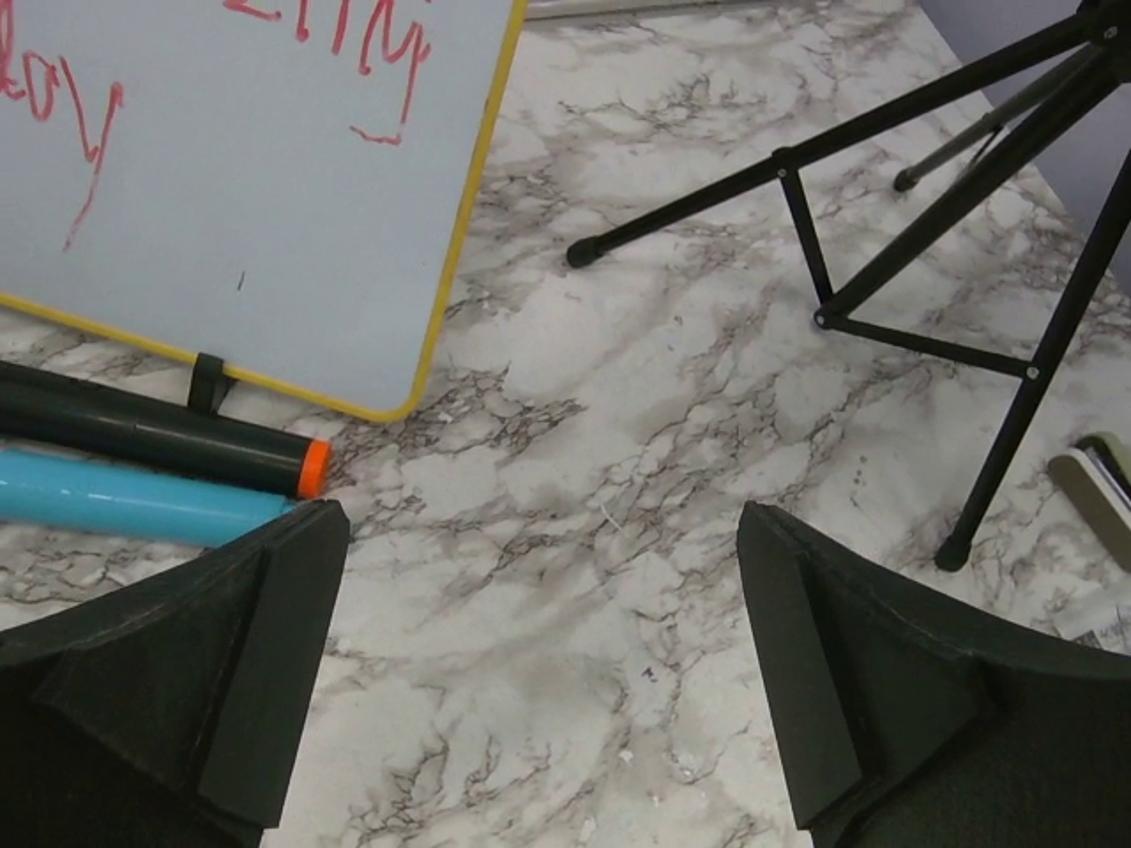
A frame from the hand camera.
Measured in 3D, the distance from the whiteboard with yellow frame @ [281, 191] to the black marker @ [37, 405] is 0.16 meters.
